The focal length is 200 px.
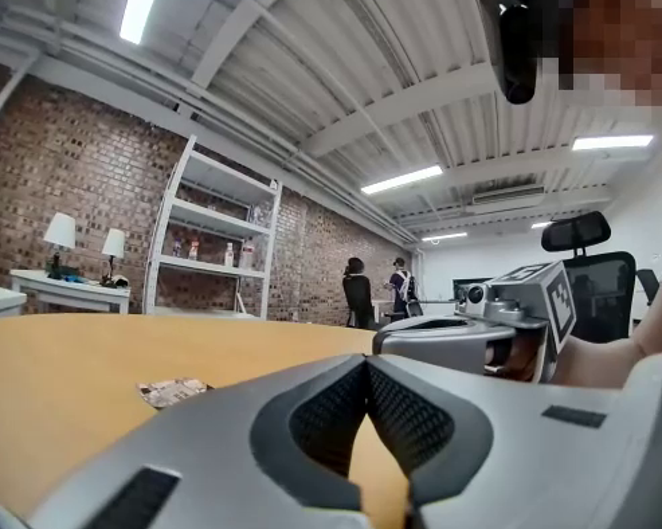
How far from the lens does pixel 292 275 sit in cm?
282.7

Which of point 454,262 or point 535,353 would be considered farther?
point 454,262

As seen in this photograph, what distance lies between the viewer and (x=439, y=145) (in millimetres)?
2348

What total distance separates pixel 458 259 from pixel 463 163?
261.9 centimetres

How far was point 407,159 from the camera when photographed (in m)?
2.773

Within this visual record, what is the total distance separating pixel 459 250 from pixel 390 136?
3.497m

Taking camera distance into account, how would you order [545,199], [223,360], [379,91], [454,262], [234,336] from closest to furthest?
[223,360] < [234,336] < [379,91] < [545,199] < [454,262]

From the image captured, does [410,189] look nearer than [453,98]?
No

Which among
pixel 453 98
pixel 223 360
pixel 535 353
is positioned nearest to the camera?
pixel 535 353

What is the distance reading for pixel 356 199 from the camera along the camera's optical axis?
135.31 inches

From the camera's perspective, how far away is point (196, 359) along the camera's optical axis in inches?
12.58

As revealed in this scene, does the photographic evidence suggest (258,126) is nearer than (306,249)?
Yes

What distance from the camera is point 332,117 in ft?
7.034

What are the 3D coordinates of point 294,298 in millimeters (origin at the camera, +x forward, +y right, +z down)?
(2836, -508, 478)

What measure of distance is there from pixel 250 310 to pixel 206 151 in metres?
1.905

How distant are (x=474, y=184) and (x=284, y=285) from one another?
3.786 meters

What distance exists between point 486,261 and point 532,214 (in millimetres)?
1605

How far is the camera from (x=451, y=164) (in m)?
2.683

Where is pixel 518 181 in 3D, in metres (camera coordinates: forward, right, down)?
(2.665, 3.481, -1.534)

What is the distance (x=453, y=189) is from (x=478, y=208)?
65.5 centimetres

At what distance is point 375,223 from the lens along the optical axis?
4520mm

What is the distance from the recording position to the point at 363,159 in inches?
114.38

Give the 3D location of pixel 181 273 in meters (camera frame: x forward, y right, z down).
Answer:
(1.819, -1.468, 0.100)
